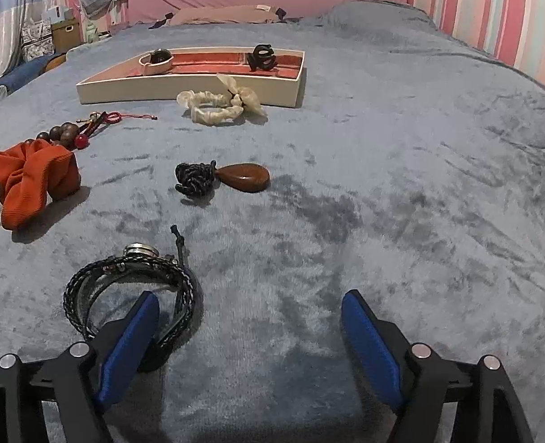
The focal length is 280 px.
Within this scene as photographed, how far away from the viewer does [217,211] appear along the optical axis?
0.175 m

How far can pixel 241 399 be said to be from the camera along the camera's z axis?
0.098 m

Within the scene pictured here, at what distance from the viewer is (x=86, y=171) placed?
193 millimetres

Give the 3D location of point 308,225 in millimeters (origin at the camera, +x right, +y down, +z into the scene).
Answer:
(23, 3, 175)

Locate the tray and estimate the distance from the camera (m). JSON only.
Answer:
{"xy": [191, 84], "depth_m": 0.299}

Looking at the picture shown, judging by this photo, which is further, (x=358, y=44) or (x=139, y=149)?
(x=358, y=44)

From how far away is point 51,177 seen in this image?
5.50 inches

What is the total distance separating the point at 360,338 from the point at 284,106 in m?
0.282

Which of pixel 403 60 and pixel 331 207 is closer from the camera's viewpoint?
pixel 331 207

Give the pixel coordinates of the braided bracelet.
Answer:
[131, 291]

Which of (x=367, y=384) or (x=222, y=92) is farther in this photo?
(x=222, y=92)

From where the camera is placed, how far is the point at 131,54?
2.035 ft

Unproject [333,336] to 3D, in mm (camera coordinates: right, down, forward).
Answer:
(30, 55, 123)

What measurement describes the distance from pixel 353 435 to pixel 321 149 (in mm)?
218

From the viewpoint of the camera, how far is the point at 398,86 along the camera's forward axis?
17.49 inches

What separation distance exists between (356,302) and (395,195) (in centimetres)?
13.1

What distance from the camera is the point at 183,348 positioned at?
4.40 inches

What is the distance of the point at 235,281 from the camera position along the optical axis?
0.141 metres

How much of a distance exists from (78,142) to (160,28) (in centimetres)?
132.1
